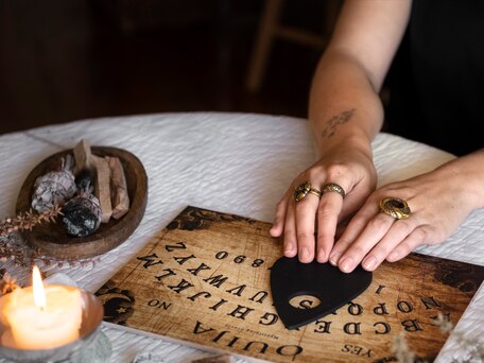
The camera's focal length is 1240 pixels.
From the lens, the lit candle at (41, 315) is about 37.7 in away.
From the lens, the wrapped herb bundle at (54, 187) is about 49.1 in away.
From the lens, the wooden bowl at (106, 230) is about 48.0 in away.
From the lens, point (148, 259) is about 47.4 in away.
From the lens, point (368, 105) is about 58.0 in away.
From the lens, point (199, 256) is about 47.6 in away.
